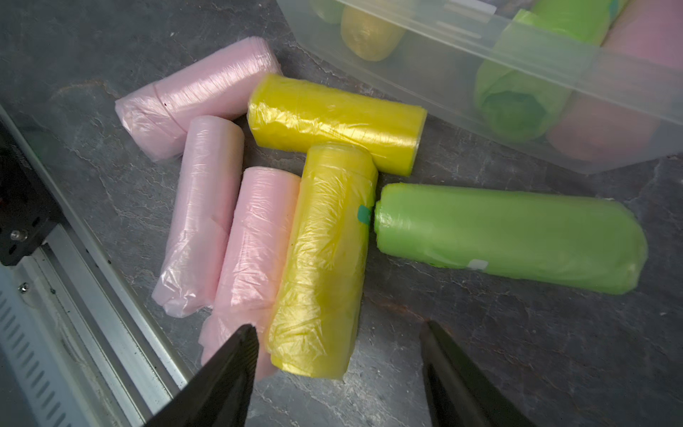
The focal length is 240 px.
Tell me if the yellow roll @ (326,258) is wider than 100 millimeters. No.
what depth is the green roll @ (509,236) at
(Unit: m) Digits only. 0.141
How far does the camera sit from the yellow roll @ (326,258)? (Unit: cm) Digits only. 14.6
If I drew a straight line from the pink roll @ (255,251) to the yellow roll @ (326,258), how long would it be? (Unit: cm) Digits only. 5.3
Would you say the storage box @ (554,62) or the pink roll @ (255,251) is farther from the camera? pink roll
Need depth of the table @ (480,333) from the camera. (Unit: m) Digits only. 0.170
